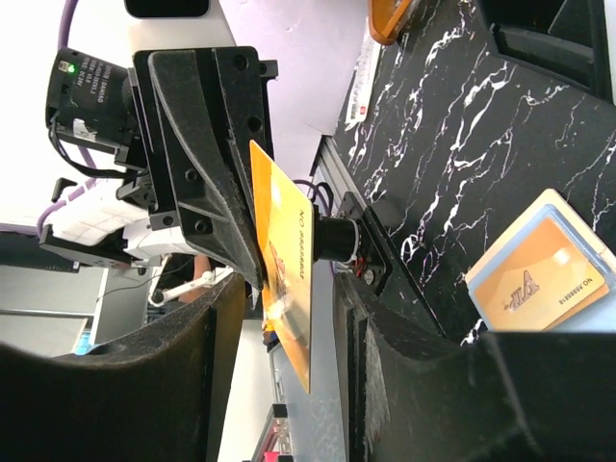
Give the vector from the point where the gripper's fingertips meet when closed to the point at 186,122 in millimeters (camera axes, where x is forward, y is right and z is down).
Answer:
(30, -50, -70)

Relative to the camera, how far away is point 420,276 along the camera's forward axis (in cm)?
39.9

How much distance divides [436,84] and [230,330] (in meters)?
0.40

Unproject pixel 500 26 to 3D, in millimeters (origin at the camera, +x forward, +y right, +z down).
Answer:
(268, 137, -149)

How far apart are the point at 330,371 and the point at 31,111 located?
657 millimetres

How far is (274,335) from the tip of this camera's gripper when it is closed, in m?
0.80

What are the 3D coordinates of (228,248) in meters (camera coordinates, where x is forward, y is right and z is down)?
(0.190, -0.040, 0.007)

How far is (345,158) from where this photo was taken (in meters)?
0.66

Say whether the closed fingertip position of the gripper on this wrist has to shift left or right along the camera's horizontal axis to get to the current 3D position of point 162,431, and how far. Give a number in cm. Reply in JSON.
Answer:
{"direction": "left", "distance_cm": 1.7}

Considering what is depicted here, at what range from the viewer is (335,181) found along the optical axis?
2.268 feet

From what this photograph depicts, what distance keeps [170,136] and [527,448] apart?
0.647ft

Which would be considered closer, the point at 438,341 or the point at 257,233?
the point at 438,341

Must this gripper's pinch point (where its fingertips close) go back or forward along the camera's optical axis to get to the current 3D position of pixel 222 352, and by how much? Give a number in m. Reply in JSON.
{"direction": "back", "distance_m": 0.045}

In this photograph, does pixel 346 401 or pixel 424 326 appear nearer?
pixel 346 401

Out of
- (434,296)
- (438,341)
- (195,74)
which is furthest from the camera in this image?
(434,296)

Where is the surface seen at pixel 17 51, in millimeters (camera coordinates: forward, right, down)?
(578, -449, -282)

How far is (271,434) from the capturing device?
80.1cm

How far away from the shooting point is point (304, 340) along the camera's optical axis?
0.13 metres

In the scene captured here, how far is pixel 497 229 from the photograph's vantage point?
1.001 ft

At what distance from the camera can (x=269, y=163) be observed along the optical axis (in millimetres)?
123

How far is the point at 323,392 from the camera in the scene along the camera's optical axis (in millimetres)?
618

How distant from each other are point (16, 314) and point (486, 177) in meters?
3.23

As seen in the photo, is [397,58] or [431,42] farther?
[397,58]

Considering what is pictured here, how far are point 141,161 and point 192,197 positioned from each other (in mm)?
125

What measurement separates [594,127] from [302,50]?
0.53 m

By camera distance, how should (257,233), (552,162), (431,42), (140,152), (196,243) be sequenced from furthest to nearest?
(431,42) → (140,152) → (552,162) → (196,243) → (257,233)

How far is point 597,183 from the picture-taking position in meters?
0.23
